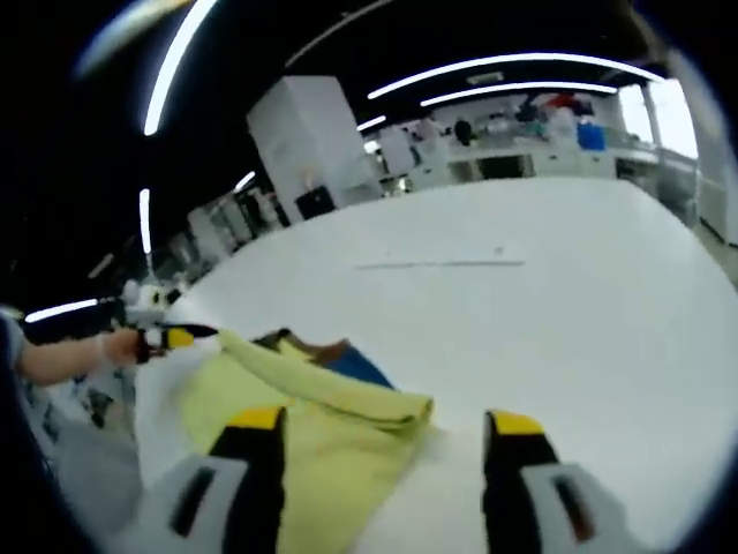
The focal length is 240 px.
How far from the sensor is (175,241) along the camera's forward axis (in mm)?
4084

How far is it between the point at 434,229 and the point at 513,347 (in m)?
0.364

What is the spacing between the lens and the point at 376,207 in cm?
90.6

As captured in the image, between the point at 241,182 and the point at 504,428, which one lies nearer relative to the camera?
the point at 504,428

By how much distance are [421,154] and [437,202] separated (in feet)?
5.791

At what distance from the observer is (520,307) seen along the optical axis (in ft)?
0.748

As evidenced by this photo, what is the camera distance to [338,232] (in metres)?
0.761

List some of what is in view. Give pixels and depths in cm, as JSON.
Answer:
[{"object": "garment", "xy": [294, 426], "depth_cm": 18.9}]

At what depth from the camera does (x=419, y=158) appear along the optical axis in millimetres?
2110

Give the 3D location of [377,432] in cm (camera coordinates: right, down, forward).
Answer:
(-0.2, 10.0, 15.9)

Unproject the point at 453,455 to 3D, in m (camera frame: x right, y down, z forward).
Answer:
(0.051, 0.110, 0.137)

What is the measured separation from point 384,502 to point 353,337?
7.68 inches

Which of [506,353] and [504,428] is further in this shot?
[506,353]

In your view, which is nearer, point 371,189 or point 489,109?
point 371,189

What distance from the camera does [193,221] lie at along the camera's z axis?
4308 millimetres

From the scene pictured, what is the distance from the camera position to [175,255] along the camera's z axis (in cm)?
411.2

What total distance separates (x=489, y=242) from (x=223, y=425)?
466 millimetres

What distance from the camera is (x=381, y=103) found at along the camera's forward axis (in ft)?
14.669
